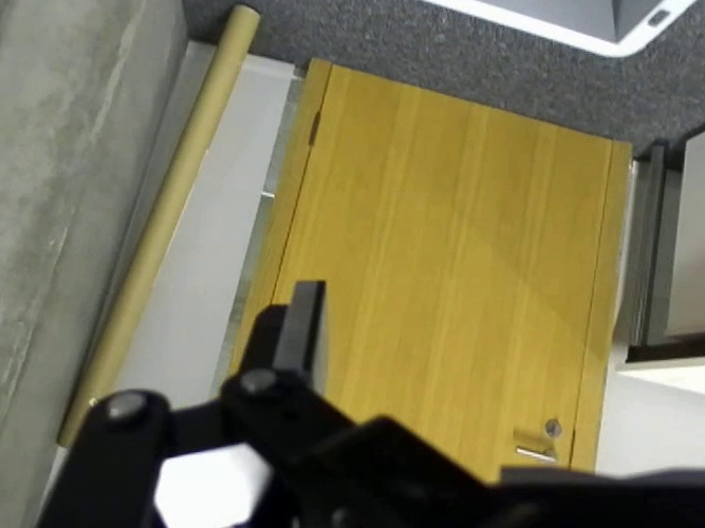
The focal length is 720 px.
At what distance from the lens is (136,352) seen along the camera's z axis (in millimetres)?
1969

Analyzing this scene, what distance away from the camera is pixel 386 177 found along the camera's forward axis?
2.119 m

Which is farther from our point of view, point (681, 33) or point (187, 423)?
point (681, 33)

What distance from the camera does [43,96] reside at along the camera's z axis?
5.286 ft

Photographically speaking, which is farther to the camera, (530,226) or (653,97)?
(530,226)

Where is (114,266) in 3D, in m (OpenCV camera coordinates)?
(-0.637, 0.004, 1.976)

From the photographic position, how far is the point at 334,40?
6.725ft

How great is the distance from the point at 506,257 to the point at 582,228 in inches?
10.67

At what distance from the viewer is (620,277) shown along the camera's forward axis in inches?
86.19

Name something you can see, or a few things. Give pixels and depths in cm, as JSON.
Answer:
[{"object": "wooden door", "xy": [452, 240], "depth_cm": 211.9}]

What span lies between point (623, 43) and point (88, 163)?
1368 mm

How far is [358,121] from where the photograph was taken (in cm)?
213.6

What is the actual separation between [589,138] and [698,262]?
56.7 centimetres

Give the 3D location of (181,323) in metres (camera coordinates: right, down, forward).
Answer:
(-0.462, 0.159, 1.998)

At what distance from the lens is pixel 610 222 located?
7.274 feet

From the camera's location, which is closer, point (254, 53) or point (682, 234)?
point (682, 234)

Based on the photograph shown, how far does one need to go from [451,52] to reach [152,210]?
3.011 ft

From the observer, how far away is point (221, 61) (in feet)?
6.404
